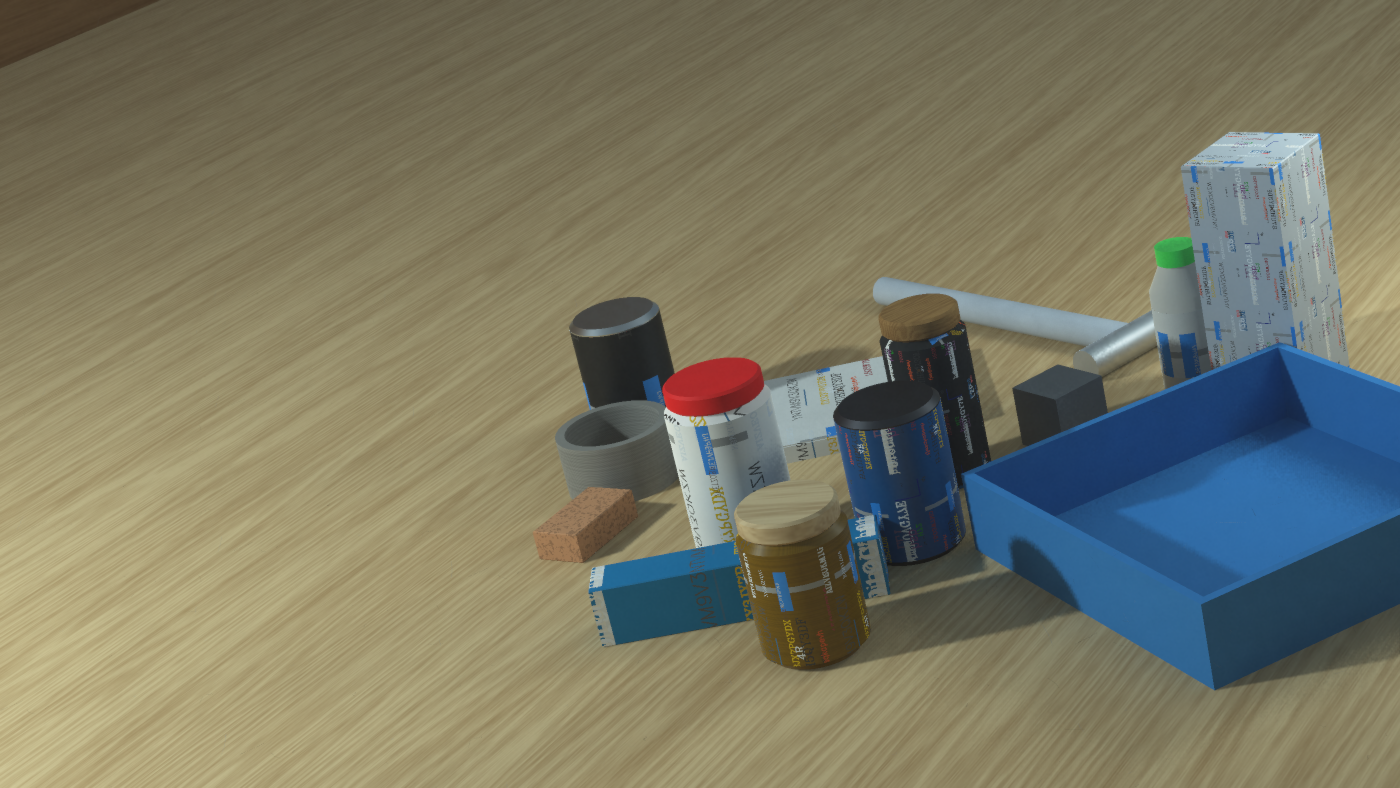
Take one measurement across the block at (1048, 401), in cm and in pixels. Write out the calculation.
Actual size ≈ 6.7 cm
Opposite edges: (1017, 415), (1101, 380)
Apparent size = √((1101 - 1017)² + (415 - 380)²) = 91 px
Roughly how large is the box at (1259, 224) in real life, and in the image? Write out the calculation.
Actual size ≈ 15.3 cm
Opposite edges: (1248, 132), (1275, 343)
Apparent size = √((1275 - 1248)² + (343 - 132)²) = 213 px
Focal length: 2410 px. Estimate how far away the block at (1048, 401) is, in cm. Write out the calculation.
Distance = focal length · actual size / apparent size = 2410 · 6.7 / 91 = 177.4 cm
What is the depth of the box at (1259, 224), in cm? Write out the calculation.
Distance = focal length · actual size / apparent size = 2410 · 15.3 / 213 = 173.1 cm
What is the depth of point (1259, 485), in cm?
163.8
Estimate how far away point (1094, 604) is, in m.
1.515
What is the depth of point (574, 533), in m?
1.761
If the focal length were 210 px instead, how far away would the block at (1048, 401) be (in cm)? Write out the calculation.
Distance = focal length · actual size / apparent size = 210 · 6.7 / 91 = 15.5 cm
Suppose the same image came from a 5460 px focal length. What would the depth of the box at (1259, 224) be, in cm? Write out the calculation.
Distance = focal length · actual size / apparent size = 5460 · 15.3 / 213 = 392.2 cm
